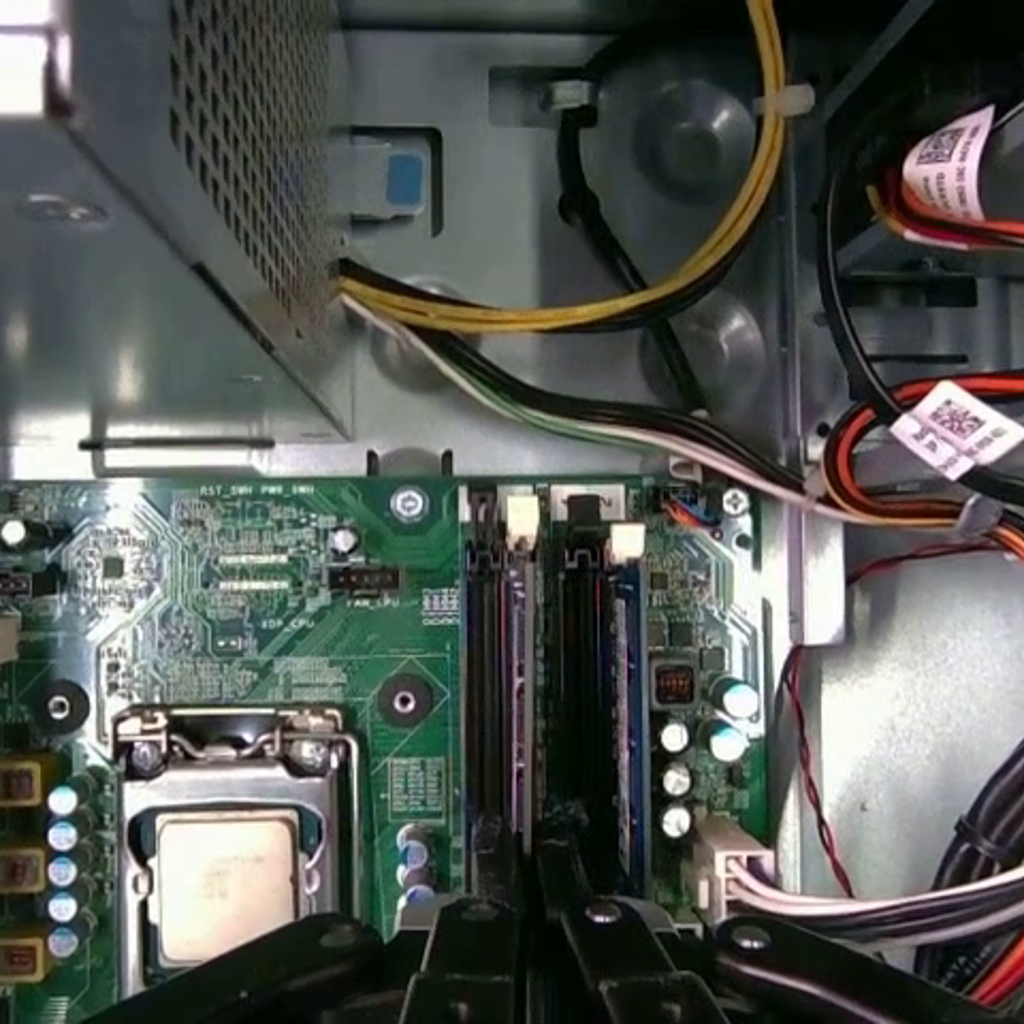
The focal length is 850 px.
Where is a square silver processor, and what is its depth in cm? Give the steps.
Location: (227, 865)
Edges: (154, 888), (297, 888)
Apparent span = 297 - 154 = 143 px
True span: about 3.0 cm
Depth = focal length * true span / apparent span = 850 * 3.0 / 143 = 17.8 cm
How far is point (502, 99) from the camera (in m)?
0.201
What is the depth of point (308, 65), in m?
0.136
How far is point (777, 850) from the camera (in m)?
0.195
